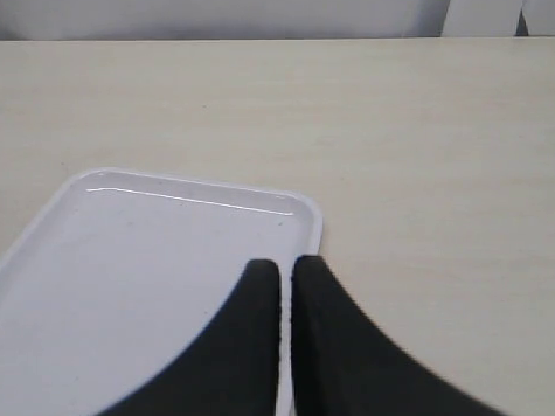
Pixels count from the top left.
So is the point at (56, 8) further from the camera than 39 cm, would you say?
yep
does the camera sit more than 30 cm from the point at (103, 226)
yep
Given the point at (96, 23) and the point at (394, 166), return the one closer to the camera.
the point at (394, 166)
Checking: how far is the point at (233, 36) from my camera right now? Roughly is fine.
71 cm
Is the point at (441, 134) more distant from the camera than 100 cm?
nope
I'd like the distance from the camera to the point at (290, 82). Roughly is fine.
61 cm
